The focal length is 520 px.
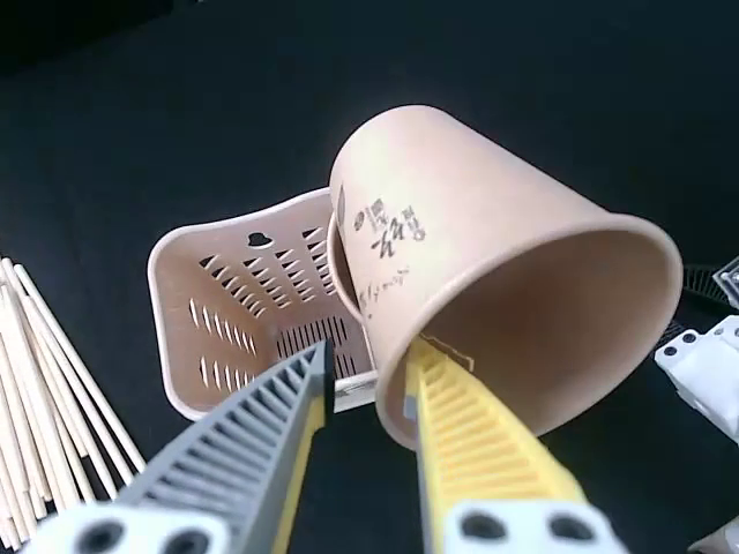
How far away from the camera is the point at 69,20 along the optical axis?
1.513ft

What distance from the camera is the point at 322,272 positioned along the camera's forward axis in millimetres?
283

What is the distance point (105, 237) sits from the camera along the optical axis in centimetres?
39.2

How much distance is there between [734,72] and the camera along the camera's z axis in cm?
41.8

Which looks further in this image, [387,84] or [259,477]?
[387,84]

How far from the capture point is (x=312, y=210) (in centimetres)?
22.0

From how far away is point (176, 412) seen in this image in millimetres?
347

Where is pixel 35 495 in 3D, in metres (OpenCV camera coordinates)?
(-0.204, 0.143, 0.333)

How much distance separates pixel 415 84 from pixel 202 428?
15.11 inches

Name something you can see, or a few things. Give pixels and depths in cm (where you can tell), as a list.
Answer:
- pale slotted basket (232,313): 27.4 cm
- tan paper cup (485,255)

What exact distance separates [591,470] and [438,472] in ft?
0.94

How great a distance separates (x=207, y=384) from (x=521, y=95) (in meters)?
0.34

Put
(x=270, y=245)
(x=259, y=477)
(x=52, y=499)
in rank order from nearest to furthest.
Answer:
(x=259, y=477) < (x=270, y=245) < (x=52, y=499)

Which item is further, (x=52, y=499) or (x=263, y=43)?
(x=263, y=43)

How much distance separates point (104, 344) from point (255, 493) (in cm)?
32.4

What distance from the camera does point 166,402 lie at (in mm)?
350

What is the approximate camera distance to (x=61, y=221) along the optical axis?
39.8 centimetres

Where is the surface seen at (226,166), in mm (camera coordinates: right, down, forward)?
(-101, -81, 408)
